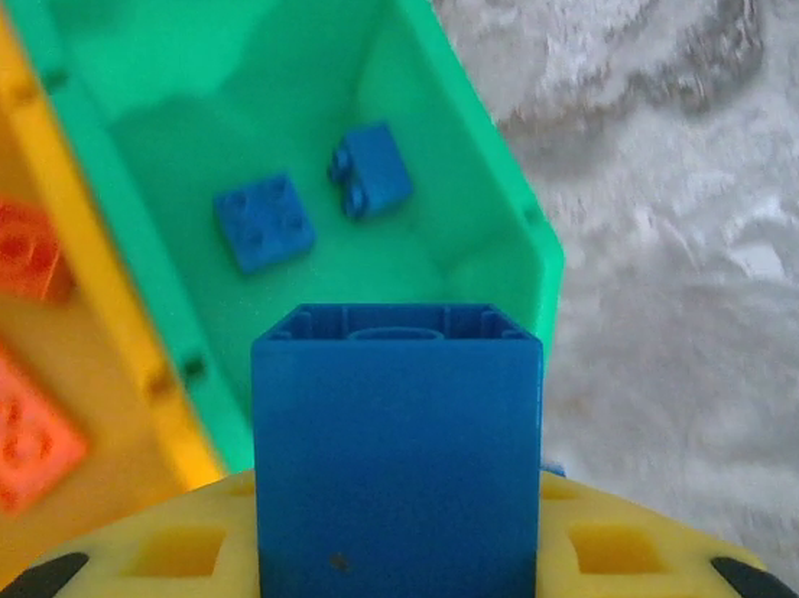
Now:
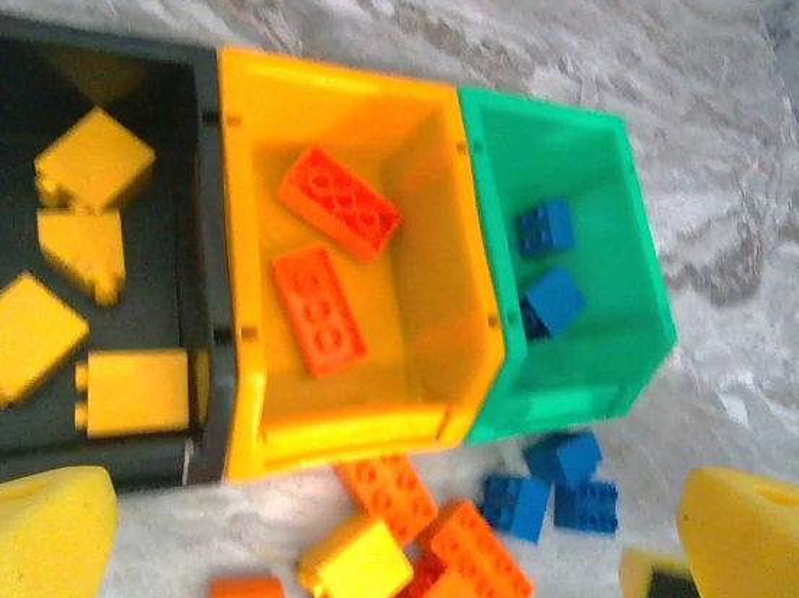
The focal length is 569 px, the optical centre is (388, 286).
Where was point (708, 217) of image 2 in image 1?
out of view
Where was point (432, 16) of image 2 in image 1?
out of view
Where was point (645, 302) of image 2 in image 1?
[496, 206]
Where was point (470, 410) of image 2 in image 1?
hidden
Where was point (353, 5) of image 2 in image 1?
out of view
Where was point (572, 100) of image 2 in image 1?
out of view
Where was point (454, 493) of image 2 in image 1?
hidden
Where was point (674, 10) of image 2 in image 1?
out of view
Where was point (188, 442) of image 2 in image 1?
out of view
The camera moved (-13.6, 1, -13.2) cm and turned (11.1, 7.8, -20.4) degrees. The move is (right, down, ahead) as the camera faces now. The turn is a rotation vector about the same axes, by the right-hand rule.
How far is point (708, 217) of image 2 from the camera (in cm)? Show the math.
In image 1: out of view, so can't triangulate
Depth by eye ≈ 49.0 cm
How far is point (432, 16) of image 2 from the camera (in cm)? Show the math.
In image 1: out of view, so can't triangulate
Depth by eye ≈ 40.6 cm
